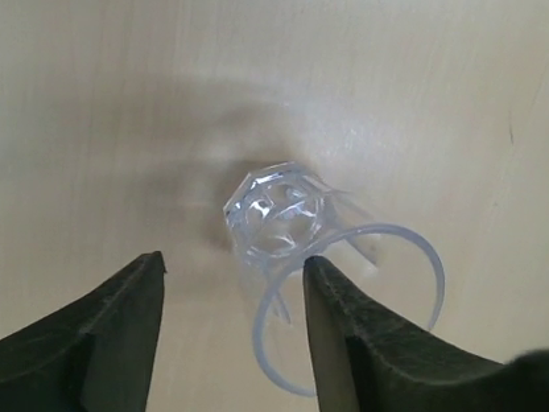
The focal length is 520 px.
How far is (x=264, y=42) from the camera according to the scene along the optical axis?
182 mm

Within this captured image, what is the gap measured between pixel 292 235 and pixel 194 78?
79 mm

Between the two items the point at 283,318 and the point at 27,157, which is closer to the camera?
the point at 27,157

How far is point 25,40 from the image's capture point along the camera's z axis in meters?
0.156

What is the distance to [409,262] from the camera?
0.824 ft

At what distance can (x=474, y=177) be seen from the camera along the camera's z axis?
0.795 ft

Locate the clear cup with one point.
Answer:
(283, 214)

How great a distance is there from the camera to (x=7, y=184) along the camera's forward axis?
17.2 centimetres

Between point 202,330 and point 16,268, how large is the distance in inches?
3.22

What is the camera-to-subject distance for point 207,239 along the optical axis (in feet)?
0.683

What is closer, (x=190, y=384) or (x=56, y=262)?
(x=56, y=262)

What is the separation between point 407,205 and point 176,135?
0.363 ft

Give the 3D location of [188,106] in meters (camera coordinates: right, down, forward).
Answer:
(-0.031, -0.035, 0.182)

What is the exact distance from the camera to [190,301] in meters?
0.218

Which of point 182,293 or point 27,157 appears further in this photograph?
point 182,293

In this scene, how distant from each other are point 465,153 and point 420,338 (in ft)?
0.543

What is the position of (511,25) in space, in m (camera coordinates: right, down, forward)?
(0.097, -0.074, 0.214)

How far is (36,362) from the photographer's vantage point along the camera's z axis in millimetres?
73
